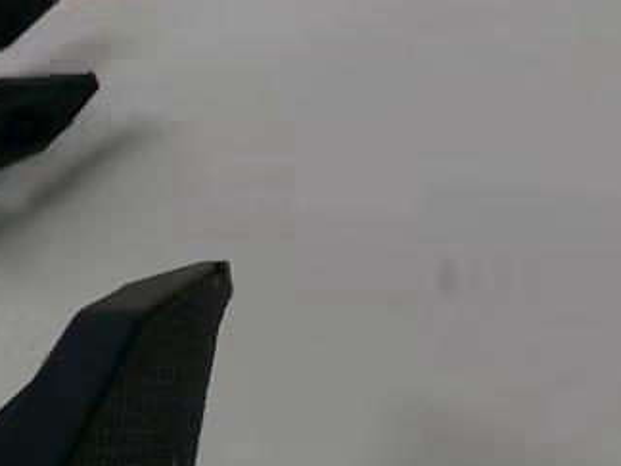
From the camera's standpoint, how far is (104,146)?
0.289 meters

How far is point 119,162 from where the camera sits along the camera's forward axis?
0.914 feet

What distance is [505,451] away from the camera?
5.82 inches

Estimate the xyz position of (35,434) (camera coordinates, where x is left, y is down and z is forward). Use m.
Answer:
(0.022, 0.016, 0.066)

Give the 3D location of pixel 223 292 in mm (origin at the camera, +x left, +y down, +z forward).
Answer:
(11, 8, 104)

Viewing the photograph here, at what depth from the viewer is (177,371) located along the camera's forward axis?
85 mm

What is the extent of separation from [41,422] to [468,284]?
0.428 feet

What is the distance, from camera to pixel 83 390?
69mm

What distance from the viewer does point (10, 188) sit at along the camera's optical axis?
299 mm

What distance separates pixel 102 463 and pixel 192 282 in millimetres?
30

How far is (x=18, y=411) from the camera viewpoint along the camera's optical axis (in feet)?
0.224

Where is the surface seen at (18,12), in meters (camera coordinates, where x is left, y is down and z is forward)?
(0.116, -0.089, 0.317)

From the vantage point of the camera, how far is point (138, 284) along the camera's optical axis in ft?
0.307

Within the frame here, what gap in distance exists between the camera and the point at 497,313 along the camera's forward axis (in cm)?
17.4
